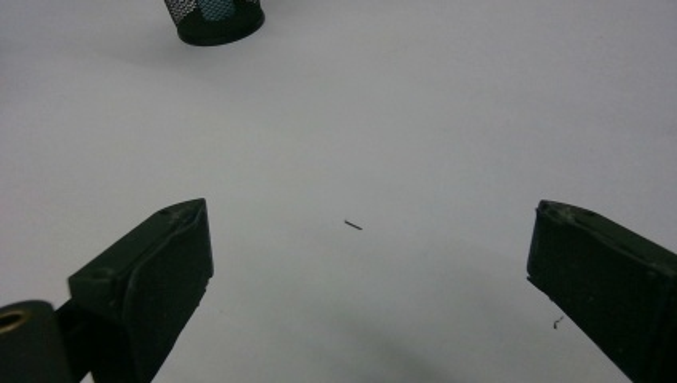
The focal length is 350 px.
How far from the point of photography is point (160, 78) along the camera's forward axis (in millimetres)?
275

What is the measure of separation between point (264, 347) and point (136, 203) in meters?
0.11

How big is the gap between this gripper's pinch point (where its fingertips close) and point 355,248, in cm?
5.1

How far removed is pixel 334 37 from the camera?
29.5cm

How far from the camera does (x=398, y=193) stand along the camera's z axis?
0.18m

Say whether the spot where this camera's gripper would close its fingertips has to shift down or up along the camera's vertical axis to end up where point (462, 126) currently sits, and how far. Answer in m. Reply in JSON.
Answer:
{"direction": "up", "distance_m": 0.045}

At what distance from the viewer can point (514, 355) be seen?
125 millimetres

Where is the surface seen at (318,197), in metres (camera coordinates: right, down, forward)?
(-0.010, 0.003, 0.182)

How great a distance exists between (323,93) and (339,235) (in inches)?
4.69

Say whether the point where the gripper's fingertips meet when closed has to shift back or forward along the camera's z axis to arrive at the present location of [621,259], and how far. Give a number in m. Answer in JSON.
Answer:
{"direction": "back", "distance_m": 0.048}

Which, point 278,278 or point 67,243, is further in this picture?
point 67,243

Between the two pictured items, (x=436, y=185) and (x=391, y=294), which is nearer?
(x=391, y=294)

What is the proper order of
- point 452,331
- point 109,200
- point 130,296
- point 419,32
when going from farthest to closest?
point 419,32 > point 109,200 > point 452,331 > point 130,296

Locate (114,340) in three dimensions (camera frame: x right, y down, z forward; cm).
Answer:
(-3.7, 2.5, 5.7)

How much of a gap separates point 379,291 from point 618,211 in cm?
11.9

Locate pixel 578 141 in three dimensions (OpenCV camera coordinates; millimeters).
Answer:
(134, -28, 192)

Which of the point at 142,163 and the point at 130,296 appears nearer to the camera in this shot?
the point at 130,296

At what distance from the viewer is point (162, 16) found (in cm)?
35.6

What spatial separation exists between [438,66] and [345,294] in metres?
0.18

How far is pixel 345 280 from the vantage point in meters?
0.15

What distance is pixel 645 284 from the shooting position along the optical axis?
6.1 cm

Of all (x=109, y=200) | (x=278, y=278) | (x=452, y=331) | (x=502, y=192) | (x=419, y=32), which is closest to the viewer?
(x=452, y=331)

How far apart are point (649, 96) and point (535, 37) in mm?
91

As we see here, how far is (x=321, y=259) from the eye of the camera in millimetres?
158

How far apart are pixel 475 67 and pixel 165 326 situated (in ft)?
0.82

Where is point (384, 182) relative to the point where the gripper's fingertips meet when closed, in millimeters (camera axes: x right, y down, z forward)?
(16, -11, 72)

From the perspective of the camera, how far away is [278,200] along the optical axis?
0.600 feet
